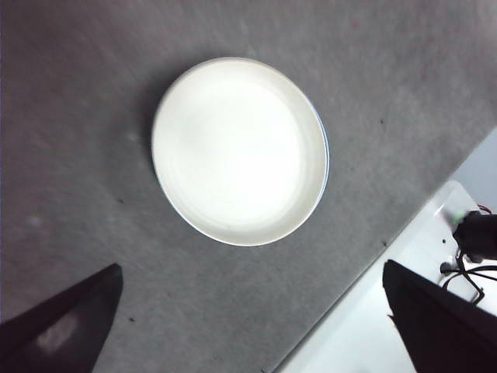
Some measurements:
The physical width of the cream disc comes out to 20.7 cm.
